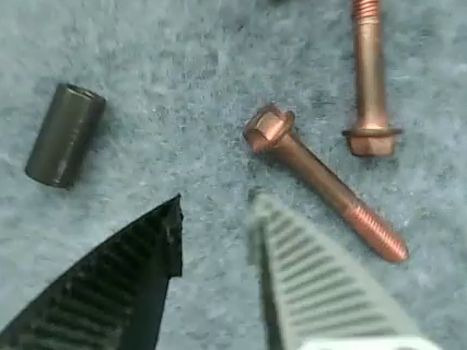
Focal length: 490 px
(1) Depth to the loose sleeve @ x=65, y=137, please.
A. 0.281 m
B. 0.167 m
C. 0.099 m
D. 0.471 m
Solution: B
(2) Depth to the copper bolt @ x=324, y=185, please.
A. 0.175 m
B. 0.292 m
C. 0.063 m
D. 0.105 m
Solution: A
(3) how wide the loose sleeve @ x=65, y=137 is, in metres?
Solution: 0.017 m.
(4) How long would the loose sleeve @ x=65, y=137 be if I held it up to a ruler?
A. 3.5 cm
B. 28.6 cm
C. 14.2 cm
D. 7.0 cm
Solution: A
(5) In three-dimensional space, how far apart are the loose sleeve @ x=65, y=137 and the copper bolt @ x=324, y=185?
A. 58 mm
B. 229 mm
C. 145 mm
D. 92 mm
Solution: D
